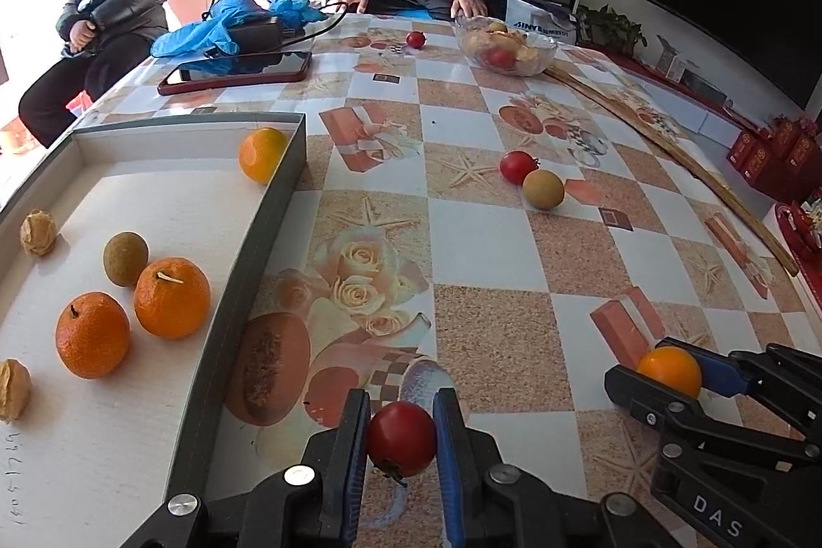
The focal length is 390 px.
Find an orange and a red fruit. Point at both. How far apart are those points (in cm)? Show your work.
Orange: at (173, 287), depth ≈ 13.4 cm
Red fruit: at (400, 432), depth ≈ 10.1 cm
Offset across the image ≈ 9.9 cm
Depth offset = 13.4 − 10.1 = 3.3 cm
Distance = √(offset across the image² + depth offset²) = √(9.9² + 3.3²) = 10.4 cm
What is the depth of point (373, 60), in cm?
36.0
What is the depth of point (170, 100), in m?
0.293
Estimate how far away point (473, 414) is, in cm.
15.2
